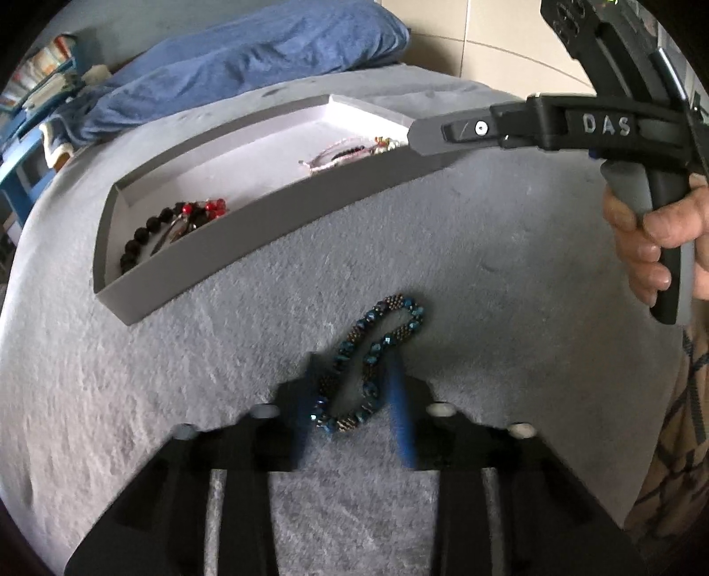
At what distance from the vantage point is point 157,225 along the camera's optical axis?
180 millimetres

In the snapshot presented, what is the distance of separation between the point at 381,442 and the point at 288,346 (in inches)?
2.44

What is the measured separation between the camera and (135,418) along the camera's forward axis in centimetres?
9.8

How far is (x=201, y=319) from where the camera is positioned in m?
0.136

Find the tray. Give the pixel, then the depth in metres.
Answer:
(248, 231), 0.151 metres

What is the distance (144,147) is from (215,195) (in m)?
0.384

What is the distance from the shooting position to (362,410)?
0.107 metres

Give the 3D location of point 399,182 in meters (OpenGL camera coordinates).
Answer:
(0.037, 0.090, -0.209)

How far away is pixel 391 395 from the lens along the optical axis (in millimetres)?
92

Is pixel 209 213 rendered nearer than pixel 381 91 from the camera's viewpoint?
Yes

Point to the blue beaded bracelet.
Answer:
(370, 367)

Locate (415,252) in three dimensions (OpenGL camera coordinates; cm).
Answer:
(3.7, 2.5, -16.3)

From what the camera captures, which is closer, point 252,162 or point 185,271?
point 185,271

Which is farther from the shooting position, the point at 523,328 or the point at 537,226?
the point at 537,226

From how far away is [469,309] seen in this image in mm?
137

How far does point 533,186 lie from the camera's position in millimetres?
223

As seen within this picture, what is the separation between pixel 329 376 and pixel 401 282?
0.213ft

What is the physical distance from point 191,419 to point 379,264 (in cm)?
13.1

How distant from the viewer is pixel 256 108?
40.1 centimetres
